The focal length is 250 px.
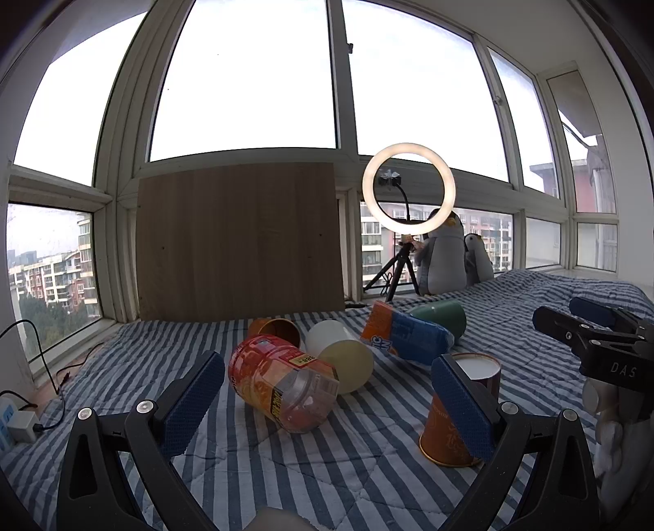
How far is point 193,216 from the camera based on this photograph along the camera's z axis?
559 millimetres

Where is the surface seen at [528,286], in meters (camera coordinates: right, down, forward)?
(0.671, 0.027, 0.648)

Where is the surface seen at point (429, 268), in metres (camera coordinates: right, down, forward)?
(0.323, -0.033, 0.762)

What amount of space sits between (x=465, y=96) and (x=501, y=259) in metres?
0.814

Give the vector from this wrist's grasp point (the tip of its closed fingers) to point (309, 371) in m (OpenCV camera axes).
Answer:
(-0.017, 0.048, 0.084)

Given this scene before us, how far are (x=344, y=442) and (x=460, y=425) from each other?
16.6 centimetres

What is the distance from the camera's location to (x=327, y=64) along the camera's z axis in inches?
25.26

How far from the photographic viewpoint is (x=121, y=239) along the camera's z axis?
21.35 inches

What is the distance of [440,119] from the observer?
0.796 meters

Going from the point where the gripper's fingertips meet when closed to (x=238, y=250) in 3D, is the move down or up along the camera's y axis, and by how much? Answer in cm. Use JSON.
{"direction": "up", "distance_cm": 10.3}

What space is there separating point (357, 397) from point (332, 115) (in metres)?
0.774

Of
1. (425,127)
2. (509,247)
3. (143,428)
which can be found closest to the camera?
(143,428)

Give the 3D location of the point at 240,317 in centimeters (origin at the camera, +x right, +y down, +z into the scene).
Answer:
(-21.9, 9.8, 59.5)

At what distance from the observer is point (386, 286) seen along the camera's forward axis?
0.731 m

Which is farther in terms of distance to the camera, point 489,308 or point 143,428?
point 489,308

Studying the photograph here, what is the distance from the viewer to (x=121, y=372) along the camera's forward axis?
0.285 m

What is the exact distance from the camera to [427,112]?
0.776 metres

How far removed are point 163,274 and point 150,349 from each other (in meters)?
0.227

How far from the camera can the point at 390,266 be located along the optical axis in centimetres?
73.8

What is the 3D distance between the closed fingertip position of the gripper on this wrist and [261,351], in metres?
0.133

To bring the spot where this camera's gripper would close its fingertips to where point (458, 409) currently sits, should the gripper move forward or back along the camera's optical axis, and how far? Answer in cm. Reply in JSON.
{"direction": "back", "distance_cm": 5.4}

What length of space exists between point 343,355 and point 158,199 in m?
0.608

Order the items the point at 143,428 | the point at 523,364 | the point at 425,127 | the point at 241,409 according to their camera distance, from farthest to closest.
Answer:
the point at 425,127
the point at 523,364
the point at 241,409
the point at 143,428

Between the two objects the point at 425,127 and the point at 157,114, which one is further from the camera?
the point at 425,127

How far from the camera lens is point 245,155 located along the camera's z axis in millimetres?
612

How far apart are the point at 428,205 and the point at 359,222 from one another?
254mm

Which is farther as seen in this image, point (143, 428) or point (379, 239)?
point (379, 239)
